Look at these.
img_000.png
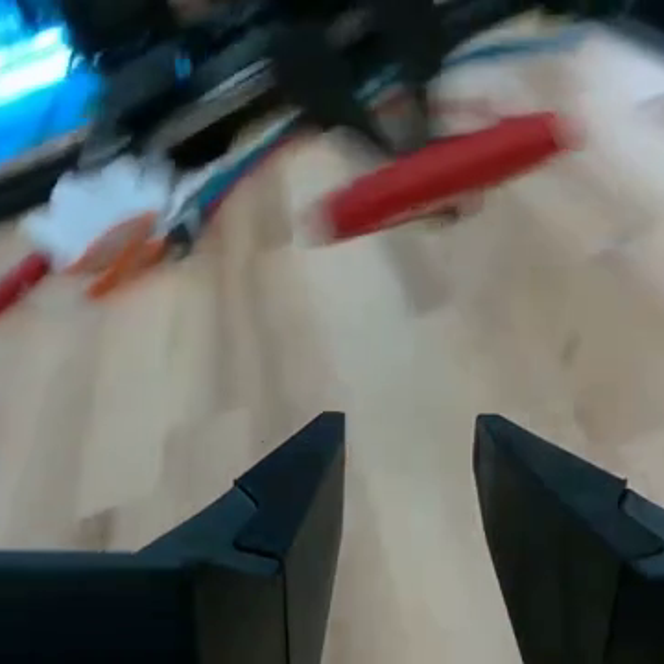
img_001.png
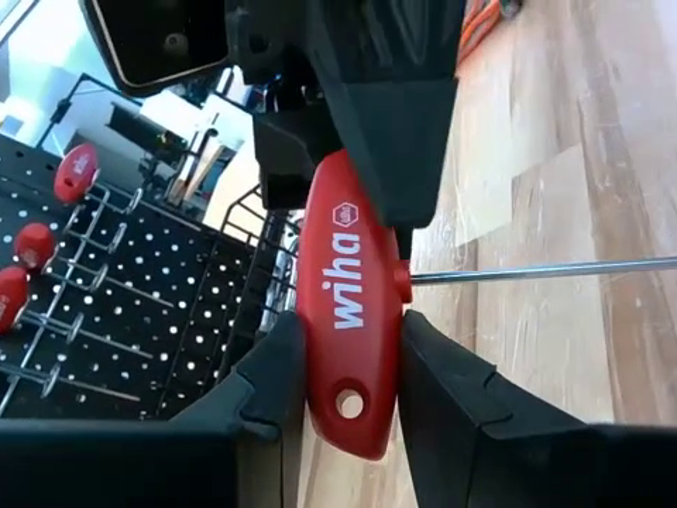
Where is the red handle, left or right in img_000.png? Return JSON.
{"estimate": "right"}
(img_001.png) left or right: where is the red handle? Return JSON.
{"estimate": "left"}
